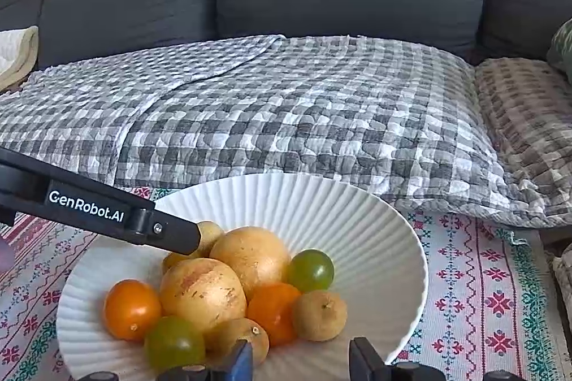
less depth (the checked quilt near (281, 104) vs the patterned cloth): The patterned cloth
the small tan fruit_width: 2.7 cm
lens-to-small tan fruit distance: 20.5 cm
